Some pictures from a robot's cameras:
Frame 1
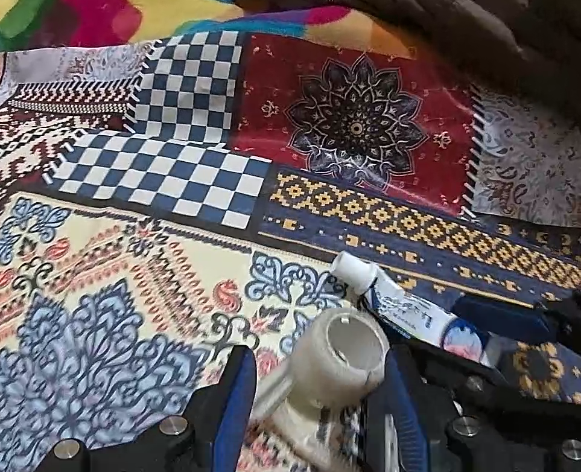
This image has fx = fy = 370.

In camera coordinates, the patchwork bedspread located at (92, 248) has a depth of 0.184 meters.
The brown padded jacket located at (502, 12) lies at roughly 0.219 meters from the camera.
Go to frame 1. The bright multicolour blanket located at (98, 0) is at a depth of 0.342 meters.
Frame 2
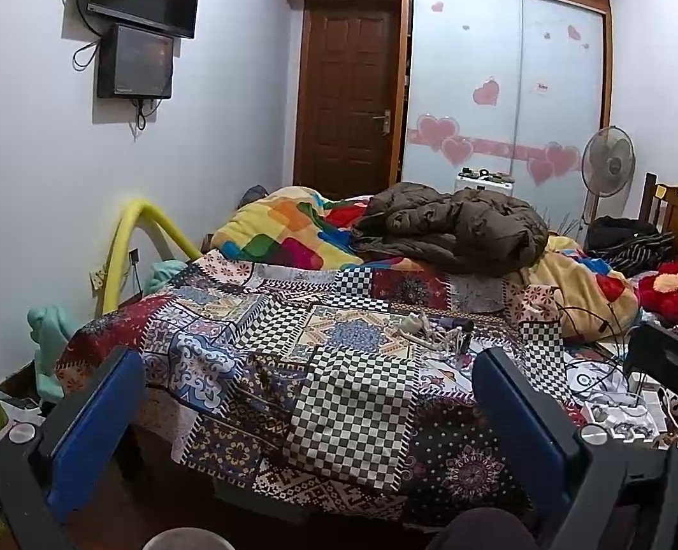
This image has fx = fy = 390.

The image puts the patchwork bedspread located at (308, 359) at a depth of 0.707 meters.
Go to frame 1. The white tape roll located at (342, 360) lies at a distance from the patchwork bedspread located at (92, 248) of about 0.144 meters.
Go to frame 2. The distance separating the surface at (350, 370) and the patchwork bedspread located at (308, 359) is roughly 0.081 meters.
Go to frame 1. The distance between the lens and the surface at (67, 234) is 0.188 meters.
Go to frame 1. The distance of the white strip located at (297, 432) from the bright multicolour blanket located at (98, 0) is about 0.488 meters.
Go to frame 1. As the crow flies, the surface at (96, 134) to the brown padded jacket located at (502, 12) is 0.324 meters.
